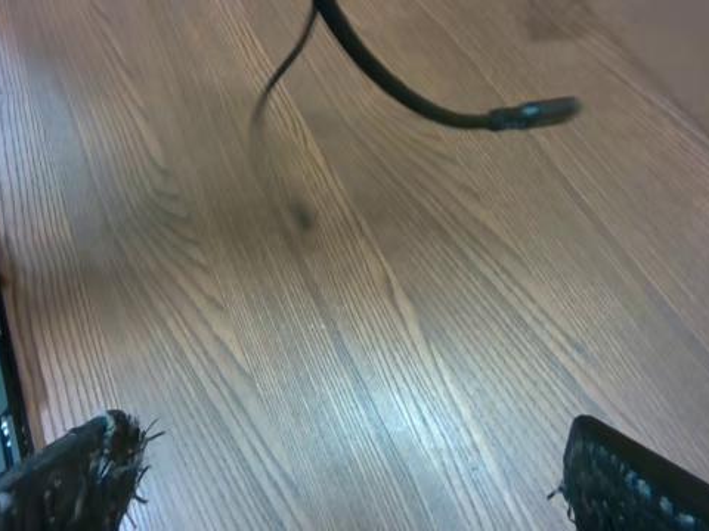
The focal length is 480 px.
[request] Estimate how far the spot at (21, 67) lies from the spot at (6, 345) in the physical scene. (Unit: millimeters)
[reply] 378 millimeters
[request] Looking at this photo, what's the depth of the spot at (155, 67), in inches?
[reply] 24 inches
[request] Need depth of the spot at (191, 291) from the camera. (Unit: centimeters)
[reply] 48 centimeters
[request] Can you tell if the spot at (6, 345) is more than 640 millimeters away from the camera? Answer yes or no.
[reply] No
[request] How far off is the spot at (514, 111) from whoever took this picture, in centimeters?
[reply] 53 centimeters
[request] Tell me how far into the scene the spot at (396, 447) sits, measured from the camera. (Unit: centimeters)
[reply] 42 centimeters
